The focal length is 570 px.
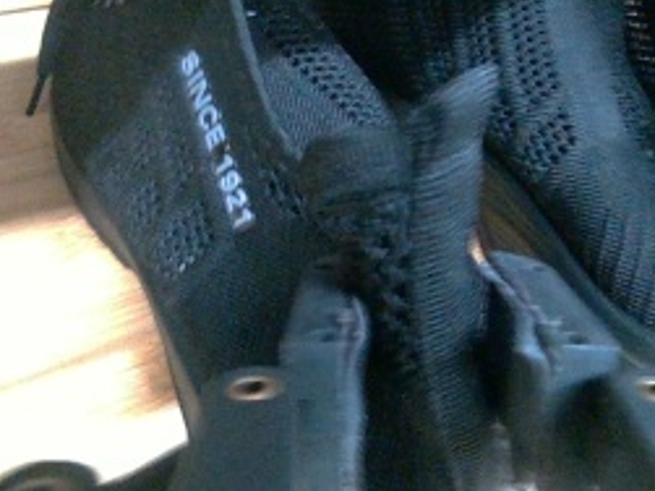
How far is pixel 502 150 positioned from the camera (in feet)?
0.559

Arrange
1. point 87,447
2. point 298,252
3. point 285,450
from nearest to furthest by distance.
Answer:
point 285,450
point 298,252
point 87,447

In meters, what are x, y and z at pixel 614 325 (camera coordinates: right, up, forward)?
(0.078, -0.022, 0.148)

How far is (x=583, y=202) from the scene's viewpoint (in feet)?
0.514

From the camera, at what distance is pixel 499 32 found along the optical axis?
173 millimetres

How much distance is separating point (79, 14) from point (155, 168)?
0.070m

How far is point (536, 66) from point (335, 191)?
4.47 inches

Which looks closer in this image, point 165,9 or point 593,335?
point 593,335

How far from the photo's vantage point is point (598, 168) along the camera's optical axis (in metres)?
0.158

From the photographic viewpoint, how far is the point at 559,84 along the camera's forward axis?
167mm

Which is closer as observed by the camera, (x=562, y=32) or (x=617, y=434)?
(x=617, y=434)

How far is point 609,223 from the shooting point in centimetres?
15.2

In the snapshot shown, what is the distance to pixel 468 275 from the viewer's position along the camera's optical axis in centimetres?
9.0

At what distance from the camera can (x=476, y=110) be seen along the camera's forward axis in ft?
0.268

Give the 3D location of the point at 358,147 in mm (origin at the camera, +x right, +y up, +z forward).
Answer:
(5, 14, 84)

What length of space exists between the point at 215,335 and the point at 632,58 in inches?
6.01

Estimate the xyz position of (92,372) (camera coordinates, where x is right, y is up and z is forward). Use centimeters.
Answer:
(-7.1, -3.9, 17.6)

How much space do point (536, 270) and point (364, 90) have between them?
0.264 ft

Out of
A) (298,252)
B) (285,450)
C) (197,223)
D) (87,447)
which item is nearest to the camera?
(285,450)

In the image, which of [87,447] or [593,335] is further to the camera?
[87,447]

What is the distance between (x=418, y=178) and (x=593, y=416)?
41 millimetres

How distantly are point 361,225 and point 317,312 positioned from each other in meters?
0.015

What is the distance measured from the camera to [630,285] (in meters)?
0.147
